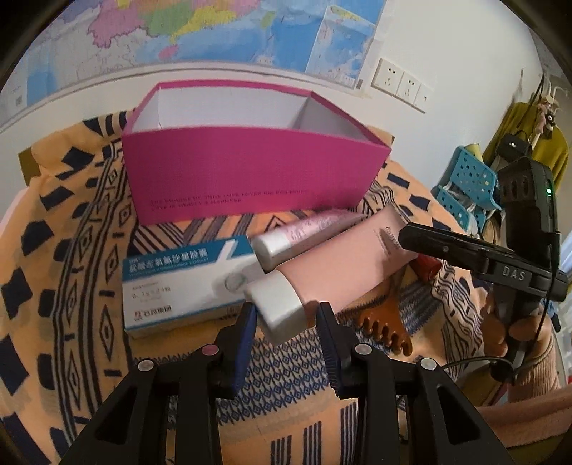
Find the distance between pixel (397, 304) and the camera. Measure in m. A rough figure will do. Tell me briefly. -> 0.20 m, roughly.
Please tell me the depth of pixel (310, 89) as seen from the camera. Measure in m. A rough figure will do. Tell me briefly. -> Somewhere near 0.38 m.
How far away from the viewer does pixel (388, 196) sit? Measure in m. A rough figure will do. Answer in a sentence. -> I'd say 0.35 m.
